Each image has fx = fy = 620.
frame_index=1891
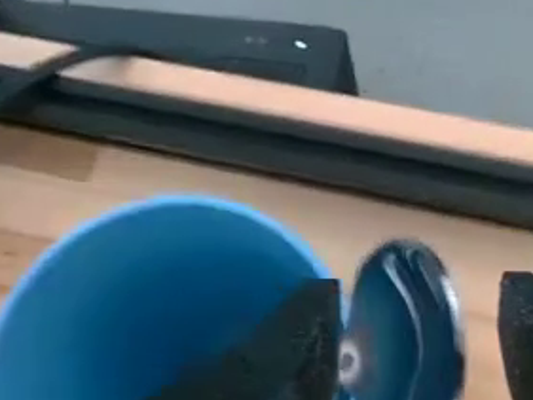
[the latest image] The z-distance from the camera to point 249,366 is 7.2 cm.
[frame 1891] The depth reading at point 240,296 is 17.2 cm.
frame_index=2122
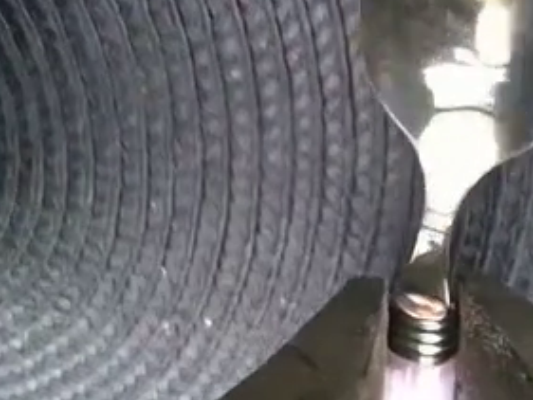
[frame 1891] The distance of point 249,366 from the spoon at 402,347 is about 6.8 cm.
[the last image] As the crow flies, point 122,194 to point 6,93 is 2.7 cm.
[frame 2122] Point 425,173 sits 9.0 cm from the camera.
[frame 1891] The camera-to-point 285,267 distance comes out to 14.9 cm.
